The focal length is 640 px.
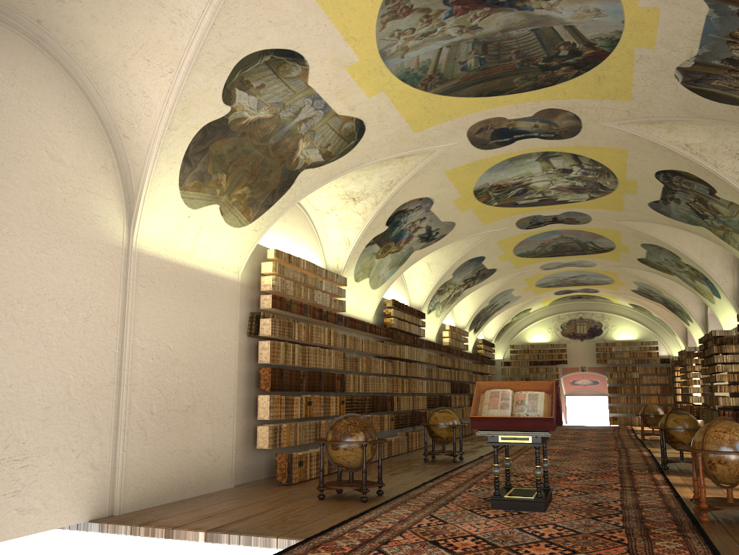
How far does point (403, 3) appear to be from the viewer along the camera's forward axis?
9.40 meters

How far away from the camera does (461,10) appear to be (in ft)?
31.7

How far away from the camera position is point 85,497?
904 centimetres

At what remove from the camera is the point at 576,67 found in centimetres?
1120

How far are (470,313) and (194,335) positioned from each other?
21.6m

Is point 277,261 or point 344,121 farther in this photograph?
point 277,261

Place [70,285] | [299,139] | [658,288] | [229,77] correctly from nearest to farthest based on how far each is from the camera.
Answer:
[70,285], [229,77], [299,139], [658,288]

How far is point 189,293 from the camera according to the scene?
37.5 ft

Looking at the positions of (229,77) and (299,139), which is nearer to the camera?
(229,77)

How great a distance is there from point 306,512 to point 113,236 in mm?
5149

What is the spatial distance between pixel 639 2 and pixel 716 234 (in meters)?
10.2

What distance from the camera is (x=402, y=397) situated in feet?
68.7

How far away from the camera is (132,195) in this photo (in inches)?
399

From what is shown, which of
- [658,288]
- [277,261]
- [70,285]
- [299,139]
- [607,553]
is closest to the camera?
[607,553]

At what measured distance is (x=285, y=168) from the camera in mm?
12391

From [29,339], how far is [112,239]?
84.1 inches

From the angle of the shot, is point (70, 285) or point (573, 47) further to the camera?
point (573, 47)

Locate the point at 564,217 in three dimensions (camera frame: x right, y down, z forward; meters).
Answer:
(6.38, -2.39, 20.92)

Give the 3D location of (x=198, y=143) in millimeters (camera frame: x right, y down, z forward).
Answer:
(-2767, -2368, 10330)

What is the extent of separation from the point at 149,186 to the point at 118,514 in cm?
497

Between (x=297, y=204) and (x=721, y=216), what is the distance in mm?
10451

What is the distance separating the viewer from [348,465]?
10.9 m

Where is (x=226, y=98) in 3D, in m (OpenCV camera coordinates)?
(-2.23, -2.99, 9.99)
